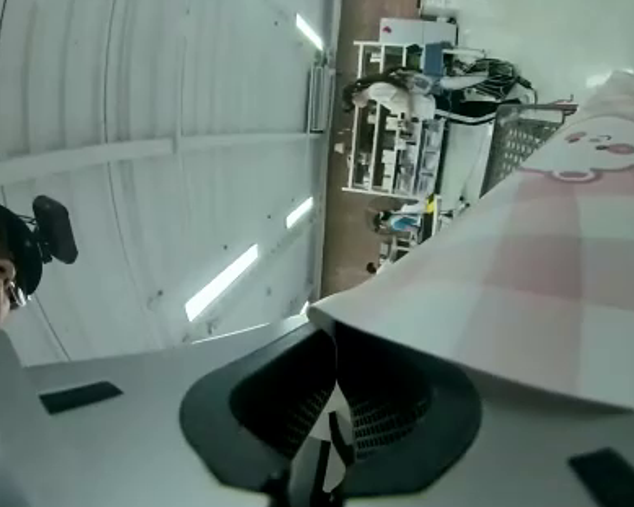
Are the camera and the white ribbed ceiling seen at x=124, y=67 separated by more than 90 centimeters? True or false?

True.

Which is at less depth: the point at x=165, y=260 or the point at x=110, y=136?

point at x=110, y=136

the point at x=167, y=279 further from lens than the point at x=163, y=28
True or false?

True.

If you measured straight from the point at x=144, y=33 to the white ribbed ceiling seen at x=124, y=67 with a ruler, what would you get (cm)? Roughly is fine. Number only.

30

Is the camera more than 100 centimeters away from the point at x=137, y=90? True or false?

True.

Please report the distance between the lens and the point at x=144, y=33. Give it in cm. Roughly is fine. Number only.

111

